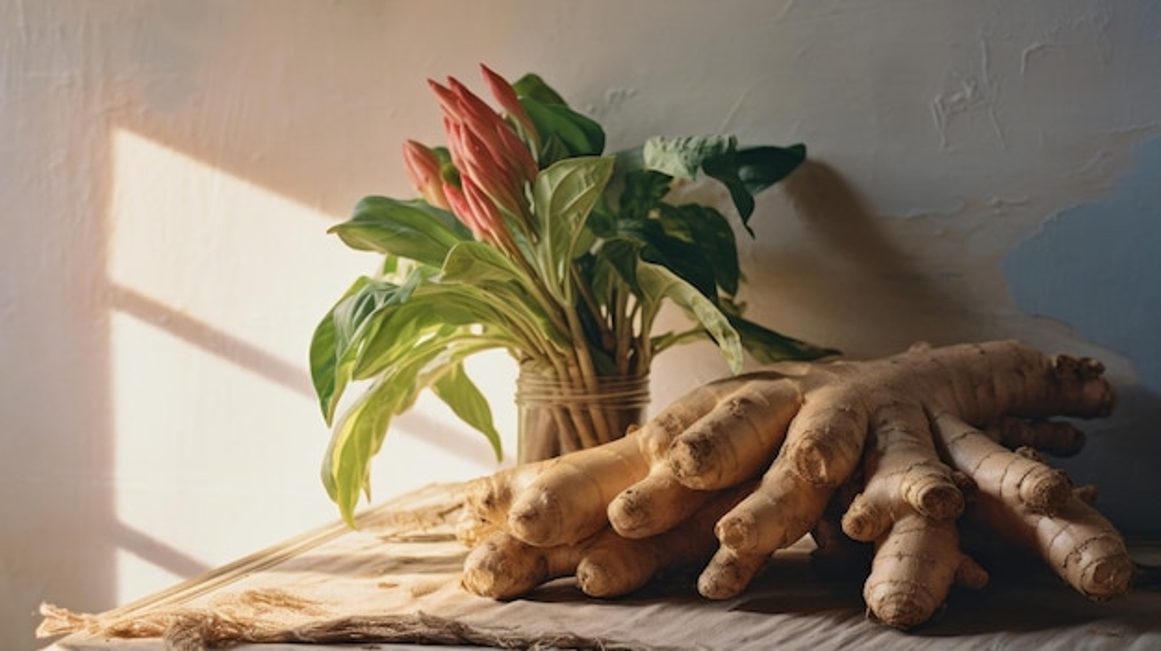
(1) depth from camera for the ginger root
I need it in cm. Number only.
Solution: 85.8
(2) From where the camera stands, is pixel (78, 15) or the broad green leaf located at (379, 418) closer?
Solution: broad green leaf located at (379, 418)
(3) How far from the camera would you say the green plant is (cm)? Number only.
Solution: 98.4
(4) Which one is closer up, the glass vase or pixel (76, 416)?
Solution: glass vase
(5) Need depth of pixel (89, 477) from the camera. I need it in cm. Number only.
Solution: 129.9
(6) How far off is pixel (180, 292) from whoever took this picture (cm)? Number only.
Solution: 126.0
(7) How far is it from the ginger root located at (798, 475) over to the broad green leaf located at (379, 418) (cm)? Number only.
Solution: 24.4
